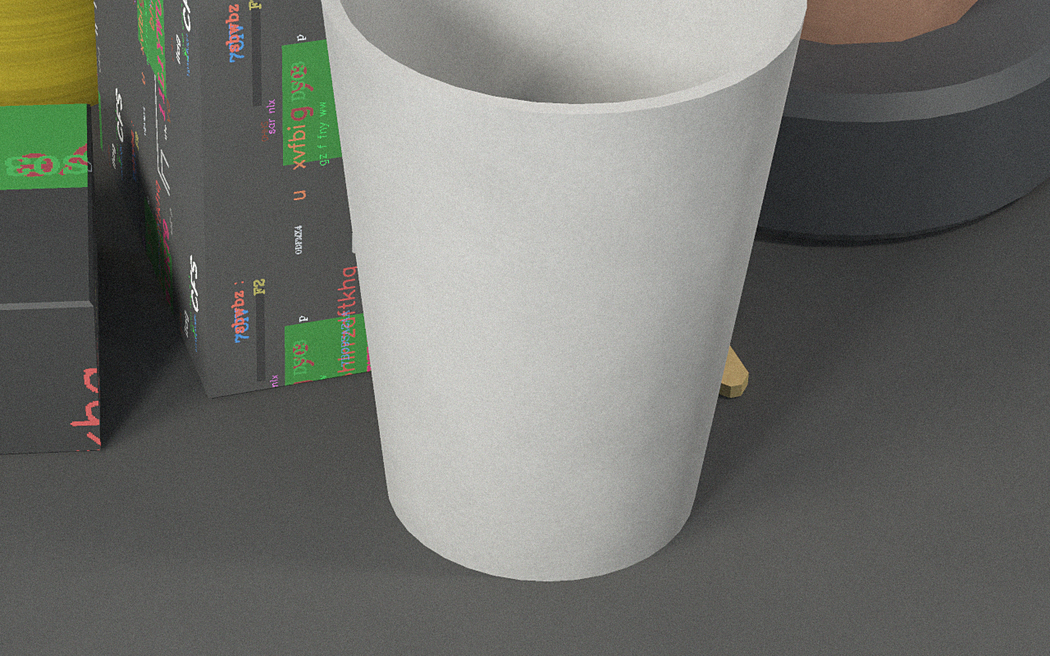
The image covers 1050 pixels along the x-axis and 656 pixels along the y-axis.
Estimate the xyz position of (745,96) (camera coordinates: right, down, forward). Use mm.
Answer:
(35, -37, 559)

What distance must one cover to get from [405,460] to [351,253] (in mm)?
51

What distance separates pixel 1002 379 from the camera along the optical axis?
0.670m

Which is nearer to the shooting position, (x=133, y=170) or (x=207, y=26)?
(x=207, y=26)

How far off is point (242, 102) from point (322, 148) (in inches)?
0.76

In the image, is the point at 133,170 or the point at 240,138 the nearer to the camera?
the point at 240,138

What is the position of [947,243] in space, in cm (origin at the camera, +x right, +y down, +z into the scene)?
(8.6, -1.7, 70.8)

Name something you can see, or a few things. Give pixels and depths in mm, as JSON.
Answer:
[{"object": "cup", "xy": [553, 257], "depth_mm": 565}]

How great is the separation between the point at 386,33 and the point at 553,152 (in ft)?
0.215

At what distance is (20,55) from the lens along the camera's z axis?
72.5 cm

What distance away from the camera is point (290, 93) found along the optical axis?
623 mm

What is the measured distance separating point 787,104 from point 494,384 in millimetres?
128

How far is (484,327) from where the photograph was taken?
0.578 m

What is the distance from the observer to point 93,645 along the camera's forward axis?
1.965 ft

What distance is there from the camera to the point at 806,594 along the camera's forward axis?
61.6 cm

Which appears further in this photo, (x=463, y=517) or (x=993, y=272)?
(x=993, y=272)

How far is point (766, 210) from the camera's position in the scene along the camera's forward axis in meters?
0.701

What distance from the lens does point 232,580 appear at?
614 millimetres
